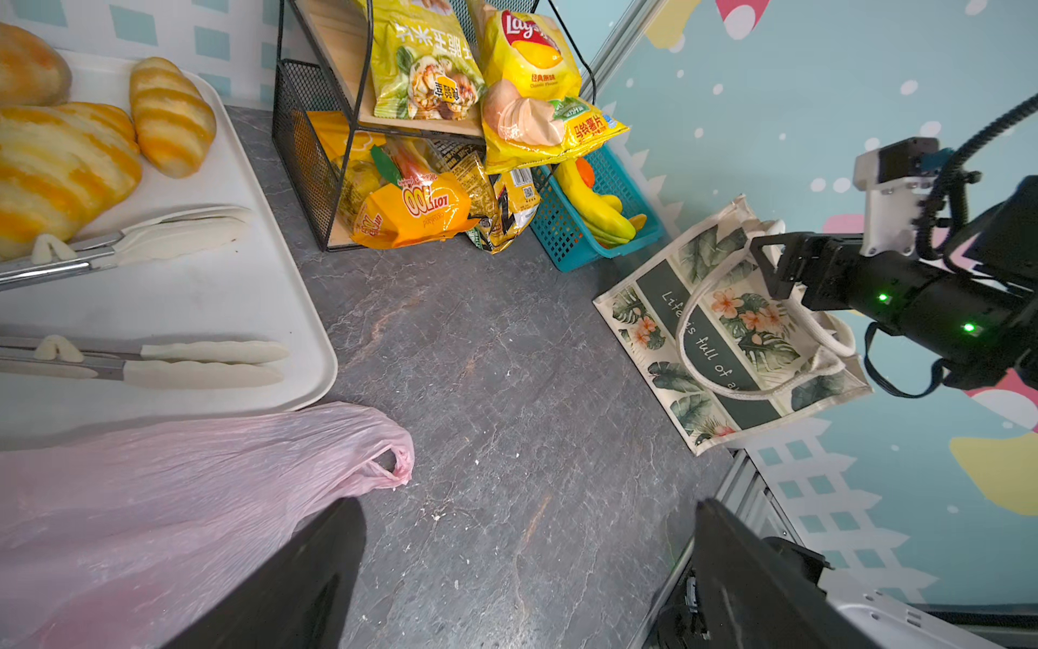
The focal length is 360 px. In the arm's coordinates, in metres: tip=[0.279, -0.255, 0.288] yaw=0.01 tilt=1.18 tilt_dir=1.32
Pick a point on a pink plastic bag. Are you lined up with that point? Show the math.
Pink plastic bag: at (142, 517)
Where the gripper would land if it went straight down: (328, 576)
Offset right in the image ≈ -0.120 m
Offset up in the image ≈ 0.026 m
Image right, in the arm's axes = (cos(yaw), sin(yaw)) = (cos(0.01), sin(0.01)) = (1.000, 0.010)
Image up, in the arm's axes = (-sin(yaw), cos(yaw)) = (-0.010, 1.000)
Move = offset right · image right + offset up · image up = -0.120 · (1.000, 0.010) + 0.026 · (-0.010, 1.000) = (-0.120, 0.025) m
New position = tip + move = (0.279, -0.255) + (-0.120, 0.025) = (0.159, -0.230) m
Length of the move = √((-0.120)² + 0.025²) = 0.123 m
Lined up (within 0.02 m)? 0.123 ≥ 0.02, so no
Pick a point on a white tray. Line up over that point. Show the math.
White tray: at (228, 293)
Where the gripper would land if it went straight down: (328, 576)
Offset right in the image ≈ -0.143 m
Offset up in the image ≈ 0.195 m
Image right, in the arm's axes = (cos(yaw), sin(yaw)) = (cos(0.01), sin(0.01)) = (1.000, 0.010)
Image up, in the arm's axes = (-sin(yaw), cos(yaw)) = (-0.010, 1.000)
Move = offset right · image right + offset up · image up = -0.143 · (1.000, 0.010) + 0.195 · (-0.010, 1.000) = (-0.145, 0.194) m
New position = tip + move = (0.279, -0.255) + (-0.145, 0.194) = (0.134, -0.061) m
Length of the move = √((-0.145)² + 0.194²) = 0.242 m
Lined up before the move (within 0.02 m)? 0.242 ≥ 0.02, so no
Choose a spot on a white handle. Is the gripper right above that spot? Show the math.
White handle: at (157, 375)
Where the gripper would land if it went straight down: (328, 576)
Offset right in the image ≈ -0.150 m
Offset up in the image ≈ 0.108 m
Image right, in the arm's axes = (cos(yaw), sin(yaw)) = (cos(0.01), sin(0.01)) = (1.000, 0.010)
Image up, in the arm's axes = (-sin(yaw), cos(yaw)) = (-0.010, 1.000)
Move = offset right · image right + offset up · image up = -0.150 · (1.000, 0.010) + 0.108 · (-0.010, 1.000) = (-0.151, 0.106) m
New position = tip + move = (0.279, -0.255) + (-0.151, 0.106) = (0.128, -0.149) m
Length of the move = √((-0.151)² + 0.106²) = 0.184 m
Lined up (within 0.02 m)? 0.184 ≥ 0.02, so no
